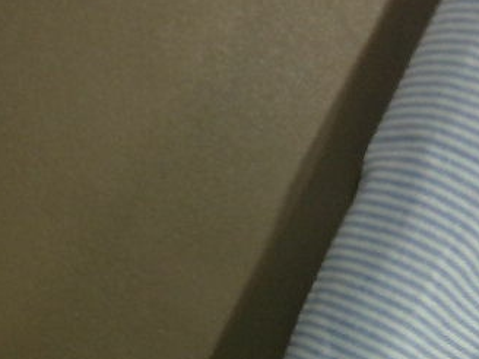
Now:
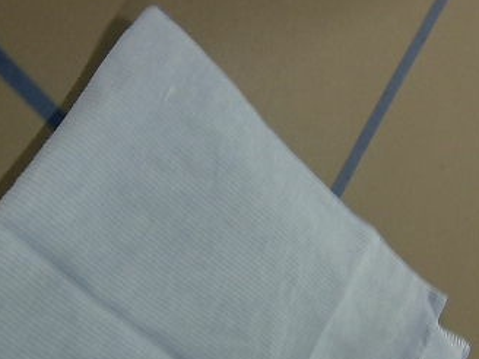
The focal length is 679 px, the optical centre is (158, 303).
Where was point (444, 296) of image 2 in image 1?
out of view
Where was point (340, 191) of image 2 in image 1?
out of view
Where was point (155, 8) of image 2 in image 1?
out of view
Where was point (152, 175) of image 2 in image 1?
out of view
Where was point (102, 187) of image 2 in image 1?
out of view
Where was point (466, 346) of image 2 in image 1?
out of view
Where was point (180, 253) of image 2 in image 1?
out of view
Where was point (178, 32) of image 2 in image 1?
out of view
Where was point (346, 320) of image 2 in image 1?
out of view
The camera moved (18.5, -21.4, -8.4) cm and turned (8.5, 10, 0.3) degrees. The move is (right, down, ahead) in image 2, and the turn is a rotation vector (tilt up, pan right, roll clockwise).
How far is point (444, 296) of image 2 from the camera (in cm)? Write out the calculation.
Same point in image 1: out of view, so can't triangulate
Depth ≈ 48.5 cm
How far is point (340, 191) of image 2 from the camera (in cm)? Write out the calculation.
Same point in image 1: out of view, so can't triangulate
Depth ≈ 42.8 cm
